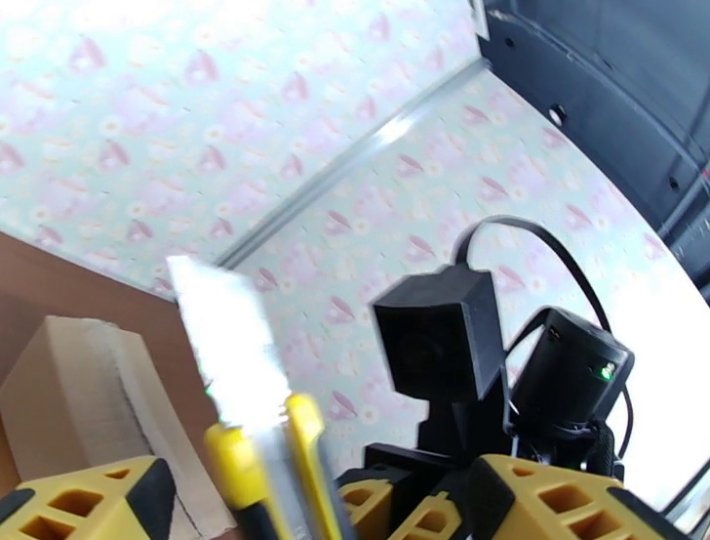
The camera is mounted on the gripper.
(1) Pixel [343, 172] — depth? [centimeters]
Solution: 90.2
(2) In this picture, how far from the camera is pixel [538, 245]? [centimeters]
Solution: 74.1
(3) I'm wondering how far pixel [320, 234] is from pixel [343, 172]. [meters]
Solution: 0.150
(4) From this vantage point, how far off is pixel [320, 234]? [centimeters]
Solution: 89.2
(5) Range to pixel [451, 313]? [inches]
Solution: 5.5
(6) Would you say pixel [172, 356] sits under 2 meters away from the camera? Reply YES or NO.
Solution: YES
